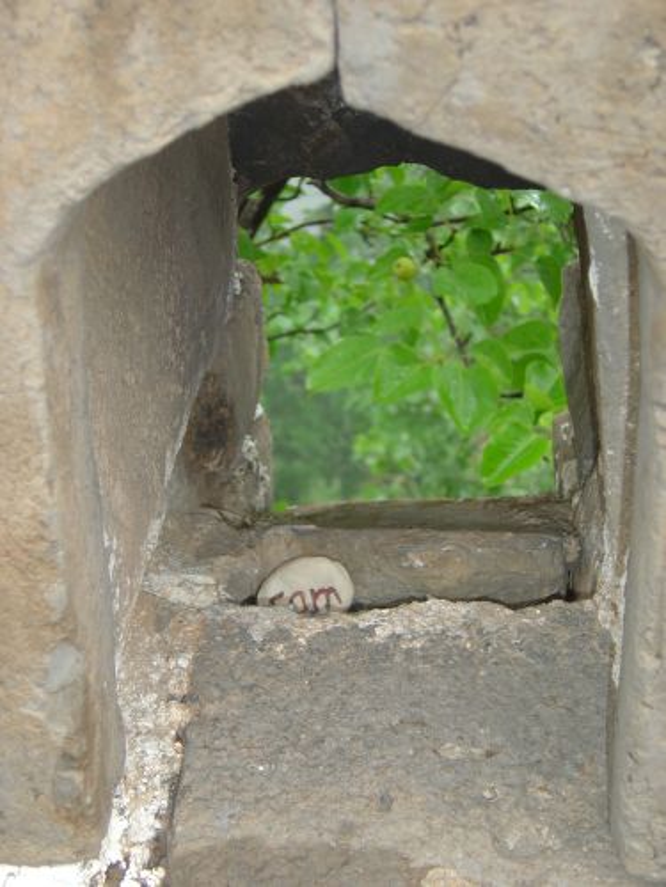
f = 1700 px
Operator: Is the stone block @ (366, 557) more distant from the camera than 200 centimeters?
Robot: no
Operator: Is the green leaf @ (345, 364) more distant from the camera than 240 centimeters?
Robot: no
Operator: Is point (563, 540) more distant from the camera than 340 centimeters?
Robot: no
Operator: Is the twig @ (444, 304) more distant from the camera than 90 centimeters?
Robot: yes
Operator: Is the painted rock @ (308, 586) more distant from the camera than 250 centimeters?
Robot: no
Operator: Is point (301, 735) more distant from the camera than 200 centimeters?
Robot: no
